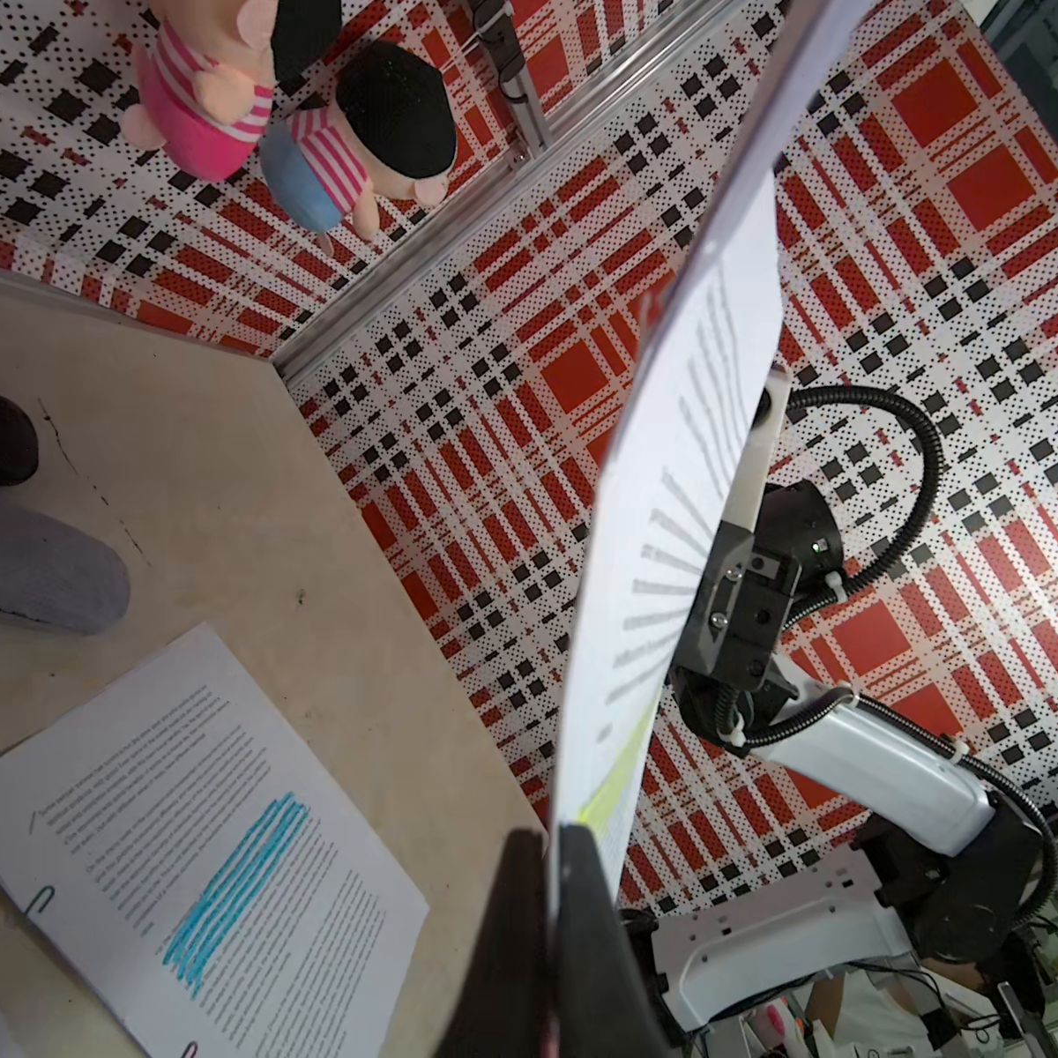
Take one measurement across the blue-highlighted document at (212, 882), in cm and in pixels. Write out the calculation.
Actual size ≈ 20.8 cm
Opposite edges: (87, 984), (336, 783)
Apparent size = √((336 - 87)² + (984 - 783)²) = 320 px
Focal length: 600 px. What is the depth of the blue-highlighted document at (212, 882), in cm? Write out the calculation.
Distance = focal length × actual size / apparent size = 600 × 20.8 / 320 = 39.0 cm
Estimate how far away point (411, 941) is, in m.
0.493
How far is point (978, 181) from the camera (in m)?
0.692
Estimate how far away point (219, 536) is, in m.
0.549
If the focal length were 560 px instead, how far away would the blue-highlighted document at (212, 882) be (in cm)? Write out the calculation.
Distance = focal length × actual size / apparent size = 560 × 20.8 / 320 = 36.4 cm
